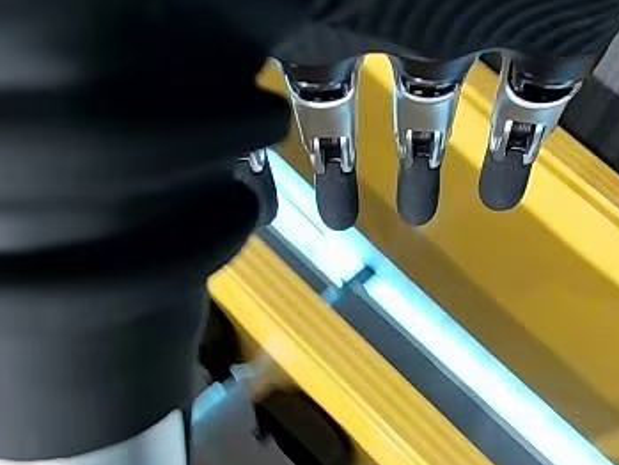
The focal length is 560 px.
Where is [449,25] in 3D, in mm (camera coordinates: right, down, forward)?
(20, -29, 82)

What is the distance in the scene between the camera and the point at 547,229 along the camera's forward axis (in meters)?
0.61

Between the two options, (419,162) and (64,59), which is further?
(419,162)

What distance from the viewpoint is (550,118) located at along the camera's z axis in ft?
0.47

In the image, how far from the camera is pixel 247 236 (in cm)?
6.7

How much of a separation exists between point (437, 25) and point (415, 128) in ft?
0.27

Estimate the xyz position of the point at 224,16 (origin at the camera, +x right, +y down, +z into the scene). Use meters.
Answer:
(-0.007, -0.019, 0.055)

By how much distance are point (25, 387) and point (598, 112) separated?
0.77 m

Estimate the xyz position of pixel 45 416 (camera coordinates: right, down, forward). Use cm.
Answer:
(-2.7, 1.9, 6.0)

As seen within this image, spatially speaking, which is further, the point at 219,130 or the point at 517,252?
the point at 517,252

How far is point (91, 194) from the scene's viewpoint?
0.172 ft

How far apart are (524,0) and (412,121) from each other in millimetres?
81

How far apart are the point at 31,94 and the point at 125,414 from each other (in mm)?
34

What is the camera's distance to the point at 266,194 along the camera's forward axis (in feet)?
0.49

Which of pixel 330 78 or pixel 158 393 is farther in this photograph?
pixel 330 78

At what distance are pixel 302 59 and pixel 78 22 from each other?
0.06 m

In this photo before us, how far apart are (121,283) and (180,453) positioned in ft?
0.09

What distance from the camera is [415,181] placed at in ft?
0.61

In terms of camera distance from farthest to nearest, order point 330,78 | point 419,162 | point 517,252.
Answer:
point 517,252
point 419,162
point 330,78

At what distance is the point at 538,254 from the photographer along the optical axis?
64.9 centimetres

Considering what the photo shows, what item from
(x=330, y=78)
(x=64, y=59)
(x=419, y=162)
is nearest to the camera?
(x=64, y=59)

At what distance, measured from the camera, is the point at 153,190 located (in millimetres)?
56

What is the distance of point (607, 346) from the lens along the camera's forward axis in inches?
25.26
